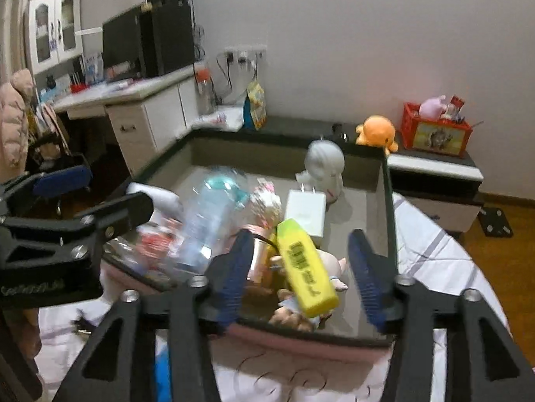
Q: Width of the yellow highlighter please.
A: 0.025 meters
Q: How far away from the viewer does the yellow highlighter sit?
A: 0.142 meters
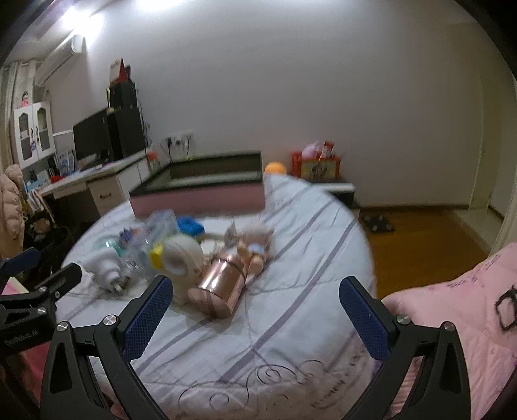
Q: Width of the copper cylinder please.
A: 0.040 meters
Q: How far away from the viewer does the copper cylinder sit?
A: 0.165 meters
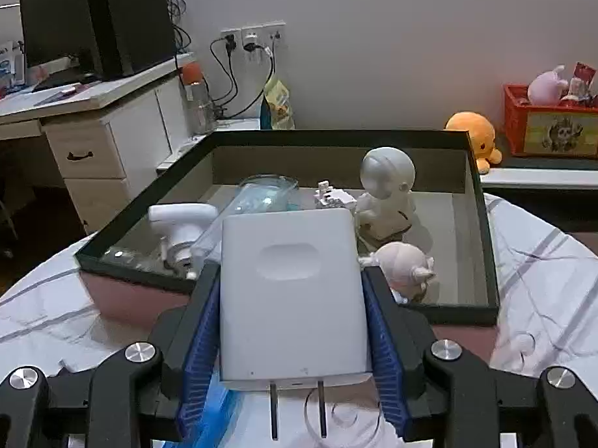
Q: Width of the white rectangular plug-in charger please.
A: 0.037 meters
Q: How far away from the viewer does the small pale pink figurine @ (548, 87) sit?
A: 0.963 meters
